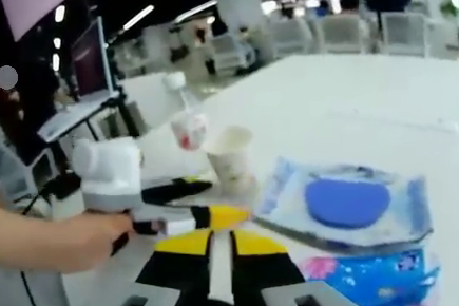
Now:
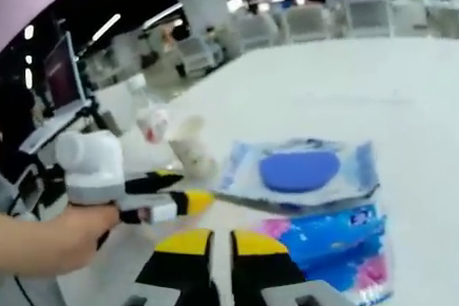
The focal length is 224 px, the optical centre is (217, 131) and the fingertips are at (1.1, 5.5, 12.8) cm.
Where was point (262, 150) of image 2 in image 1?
[308, 172]
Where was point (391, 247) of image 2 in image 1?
[437, 298]
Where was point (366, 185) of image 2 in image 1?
[418, 228]
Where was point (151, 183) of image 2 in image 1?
[176, 190]
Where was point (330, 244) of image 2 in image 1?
[378, 290]
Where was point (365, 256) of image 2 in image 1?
[408, 304]
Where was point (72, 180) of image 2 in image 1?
[86, 187]
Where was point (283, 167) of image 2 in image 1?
[331, 195]
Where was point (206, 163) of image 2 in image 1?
[246, 180]
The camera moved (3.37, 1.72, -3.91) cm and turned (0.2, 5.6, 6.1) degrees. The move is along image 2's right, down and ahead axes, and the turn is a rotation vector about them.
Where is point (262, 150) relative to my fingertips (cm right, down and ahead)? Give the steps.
In image 1: (308, 172)
Lens distortion: too large to triangulate
Depth by eye ≈ 33.9 cm
Right of the camera = (x − centre x) × depth ÷ focal length = (262 − 217) × 33.9 ÷ 224 = 6.8 cm
Down from the camera = (y − centre y) × depth ÷ focal length = (150 − 131) × 33.9 ÷ 224 = 2.9 cm
Offset = (right, down, depth) − fingertips = (6.8, 2.9, 33.9) − (1.1, 5.5, 12.8) = (5.7, -2.6, 21.1) cm
Between the fingers? no
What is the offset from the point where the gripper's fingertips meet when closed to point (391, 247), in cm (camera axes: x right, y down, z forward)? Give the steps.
In image 1: (437, 298)
Lens distortion: too large to triangulate
Depth by eye ≈ 14.1 cm
Right of the camera ≈ 16.3 cm
Down from the camera ≈ 10.9 cm
Offset = (right, down, depth) − fingertips = (16.3, 10.9, 14.1) − (1.1, 5.5, 12.8) = (15.2, 5.4, 1.3) cm
Between the fingers? no
